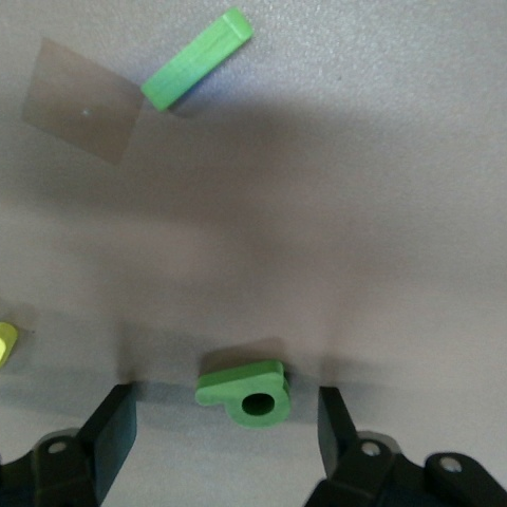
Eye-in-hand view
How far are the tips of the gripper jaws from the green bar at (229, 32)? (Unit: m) 0.131m.
